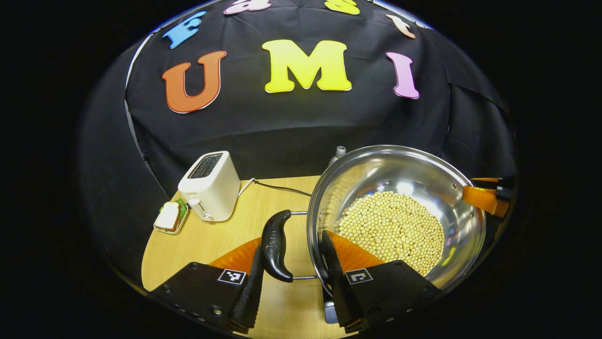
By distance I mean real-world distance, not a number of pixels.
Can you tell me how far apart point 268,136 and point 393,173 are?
0.494 meters

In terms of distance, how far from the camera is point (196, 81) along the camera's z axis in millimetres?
382

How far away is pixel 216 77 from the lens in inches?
15.77

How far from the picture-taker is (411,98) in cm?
47.7

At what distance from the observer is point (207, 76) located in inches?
15.12

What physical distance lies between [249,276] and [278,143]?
575 millimetres

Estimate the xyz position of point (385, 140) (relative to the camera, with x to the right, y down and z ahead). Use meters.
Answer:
(0.407, -0.176, 0.624)

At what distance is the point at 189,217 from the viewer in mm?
381

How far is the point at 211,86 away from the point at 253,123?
25.9 centimetres

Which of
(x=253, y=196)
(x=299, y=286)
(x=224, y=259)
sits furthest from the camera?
(x=253, y=196)

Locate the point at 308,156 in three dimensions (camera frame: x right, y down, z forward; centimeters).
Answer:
(3.4, -8.1, 65.1)

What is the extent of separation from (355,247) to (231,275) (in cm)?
9.4

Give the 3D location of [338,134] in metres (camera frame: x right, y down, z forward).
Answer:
(0.166, -0.188, 0.614)

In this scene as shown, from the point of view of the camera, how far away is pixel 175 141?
485mm

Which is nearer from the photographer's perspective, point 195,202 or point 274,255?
point 274,255

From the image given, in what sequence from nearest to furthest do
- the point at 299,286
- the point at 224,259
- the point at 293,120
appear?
the point at 224,259, the point at 299,286, the point at 293,120

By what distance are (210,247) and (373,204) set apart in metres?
0.399

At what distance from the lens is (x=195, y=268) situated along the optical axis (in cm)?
5.7

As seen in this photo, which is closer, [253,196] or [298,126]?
[253,196]

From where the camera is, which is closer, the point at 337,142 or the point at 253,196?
the point at 253,196

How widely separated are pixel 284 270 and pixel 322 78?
0.643 metres

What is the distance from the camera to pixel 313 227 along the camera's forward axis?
119 mm

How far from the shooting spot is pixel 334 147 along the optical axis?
647 millimetres
